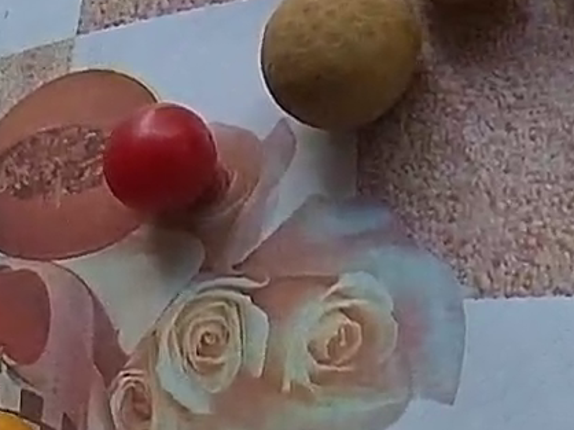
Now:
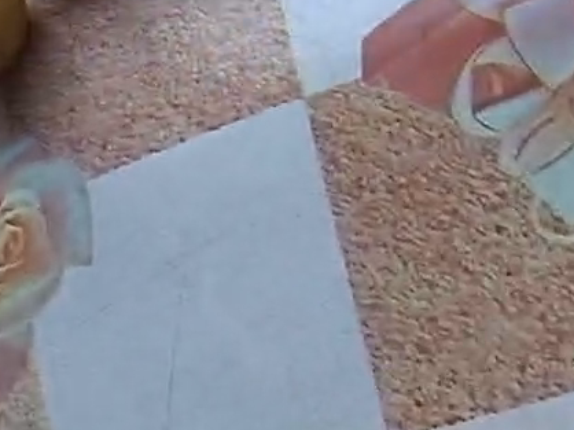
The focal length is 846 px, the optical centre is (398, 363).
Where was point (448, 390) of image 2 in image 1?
out of view
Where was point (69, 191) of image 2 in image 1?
[435, 302]
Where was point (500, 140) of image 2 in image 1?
out of view
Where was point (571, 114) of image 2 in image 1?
out of view
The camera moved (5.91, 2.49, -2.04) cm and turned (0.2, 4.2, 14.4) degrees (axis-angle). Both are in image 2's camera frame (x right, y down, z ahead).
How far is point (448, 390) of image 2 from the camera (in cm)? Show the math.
Match in image 1: out of view, so can't triangulate
Estimated depth ≈ 13.9 cm
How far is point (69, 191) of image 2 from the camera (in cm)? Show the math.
Match in image 1: (435, 302)
Lens distortion: too large to triangulate
Estimated depth ≈ 15.7 cm
